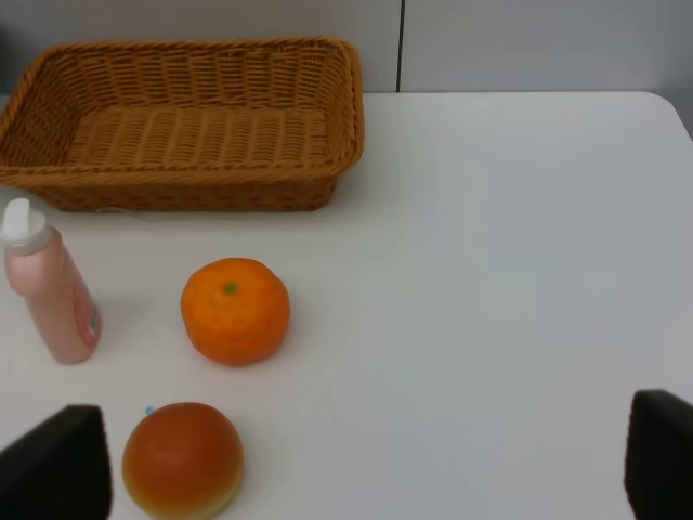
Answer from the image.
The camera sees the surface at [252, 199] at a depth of 52 cm.
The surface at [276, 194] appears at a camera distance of 51 cm.
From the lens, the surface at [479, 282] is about 49 cm away.
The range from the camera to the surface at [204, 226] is 54 cm.
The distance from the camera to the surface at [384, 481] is 39 cm.
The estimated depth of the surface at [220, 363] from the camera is 45 cm.
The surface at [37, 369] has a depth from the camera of 45 cm.
